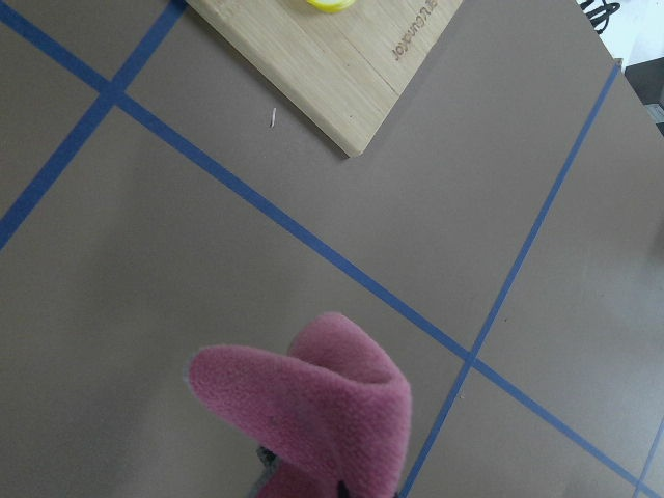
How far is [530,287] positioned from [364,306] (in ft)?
0.70

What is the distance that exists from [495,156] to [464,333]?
0.588 ft

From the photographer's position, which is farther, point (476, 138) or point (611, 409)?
point (611, 409)

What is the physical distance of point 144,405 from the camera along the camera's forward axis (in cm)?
33.3

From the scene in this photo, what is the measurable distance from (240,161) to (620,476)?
0.64 m

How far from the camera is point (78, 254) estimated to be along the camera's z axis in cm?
30.7

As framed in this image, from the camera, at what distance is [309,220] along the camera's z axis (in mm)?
386

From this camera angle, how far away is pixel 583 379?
578mm

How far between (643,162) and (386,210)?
15.99 inches

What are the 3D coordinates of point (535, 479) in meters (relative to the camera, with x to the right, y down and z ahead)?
(0.231, 0.259, 0.546)

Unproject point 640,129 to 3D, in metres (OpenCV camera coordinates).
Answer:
(0.388, -0.154, 0.605)

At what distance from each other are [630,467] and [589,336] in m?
0.22

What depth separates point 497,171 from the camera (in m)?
0.48

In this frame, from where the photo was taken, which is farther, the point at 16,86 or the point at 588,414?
the point at 588,414

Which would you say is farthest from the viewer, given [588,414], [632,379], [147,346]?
[632,379]

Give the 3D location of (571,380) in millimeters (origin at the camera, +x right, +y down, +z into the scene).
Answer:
(280, 151, 566)

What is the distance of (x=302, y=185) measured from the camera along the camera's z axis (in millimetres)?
380

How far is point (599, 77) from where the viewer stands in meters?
0.56

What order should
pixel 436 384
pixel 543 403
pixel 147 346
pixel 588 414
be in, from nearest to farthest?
pixel 147 346, pixel 436 384, pixel 543 403, pixel 588 414

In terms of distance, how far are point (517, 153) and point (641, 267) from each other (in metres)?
0.28

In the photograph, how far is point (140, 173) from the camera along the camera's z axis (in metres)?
0.32

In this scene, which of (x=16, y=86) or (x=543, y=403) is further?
(x=543, y=403)

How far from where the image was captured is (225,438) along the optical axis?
0.36 metres
